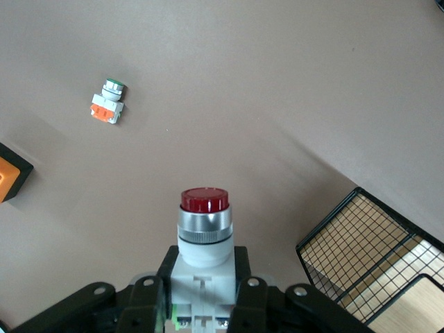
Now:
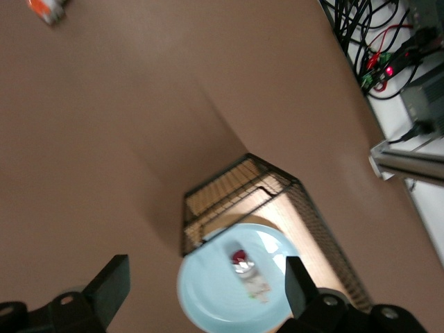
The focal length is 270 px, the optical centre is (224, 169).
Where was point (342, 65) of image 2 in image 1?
out of view
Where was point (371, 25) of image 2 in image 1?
out of view
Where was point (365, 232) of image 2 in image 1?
out of view
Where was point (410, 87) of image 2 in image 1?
out of view
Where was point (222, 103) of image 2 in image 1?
[314, 141]
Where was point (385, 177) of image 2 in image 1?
out of view
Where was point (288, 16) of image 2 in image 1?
[374, 10]
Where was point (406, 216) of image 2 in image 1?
out of view
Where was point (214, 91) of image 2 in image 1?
[301, 131]
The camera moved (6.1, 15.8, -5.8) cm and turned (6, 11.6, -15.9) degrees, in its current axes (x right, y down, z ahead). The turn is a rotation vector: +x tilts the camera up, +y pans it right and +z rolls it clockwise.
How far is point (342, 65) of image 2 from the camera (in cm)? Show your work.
Same point in image 1: out of view, so can't triangulate
Depth ~ 53.0 cm
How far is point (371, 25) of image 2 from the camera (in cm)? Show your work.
Same point in image 1: out of view, so can't triangulate
Depth ~ 51.6 cm
